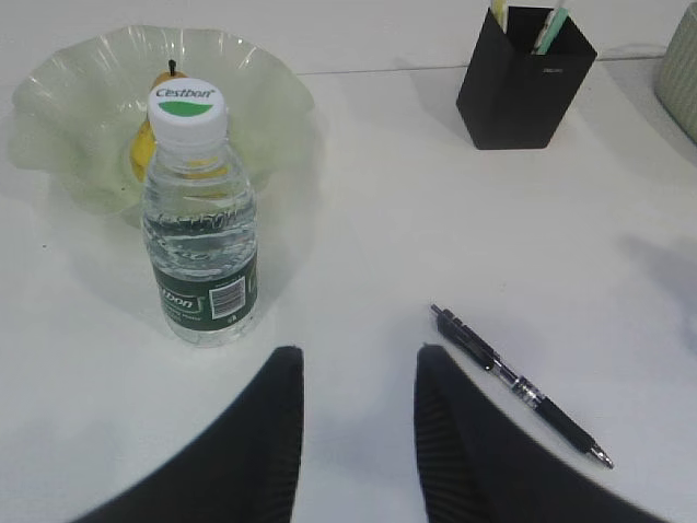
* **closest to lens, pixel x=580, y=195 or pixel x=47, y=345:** pixel x=47, y=345
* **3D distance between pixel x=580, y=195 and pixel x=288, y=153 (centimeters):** 27
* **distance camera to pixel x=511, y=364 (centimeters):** 37
